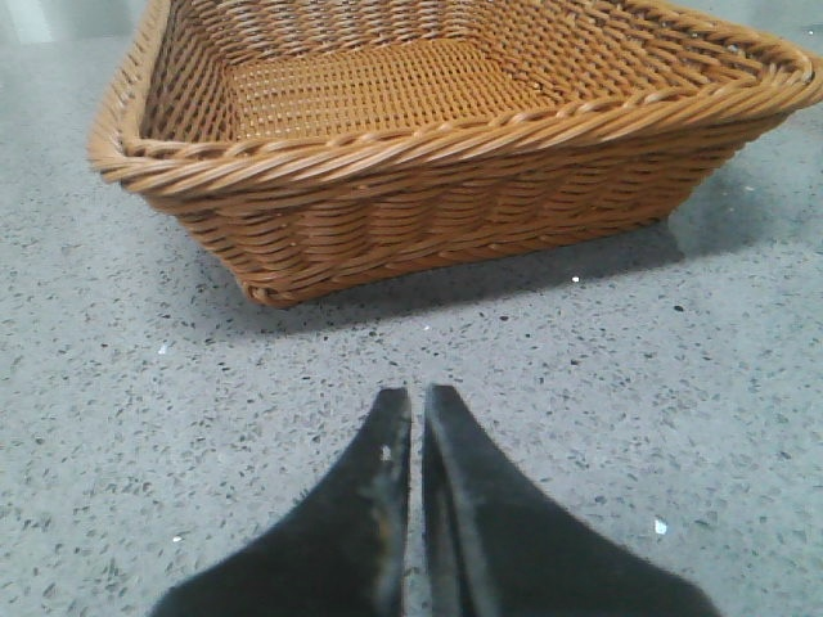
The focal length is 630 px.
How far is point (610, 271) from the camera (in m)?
0.23
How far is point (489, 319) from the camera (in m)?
0.21
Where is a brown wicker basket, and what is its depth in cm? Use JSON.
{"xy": [437, 143], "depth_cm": 17.3}
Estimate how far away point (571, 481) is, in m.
0.16
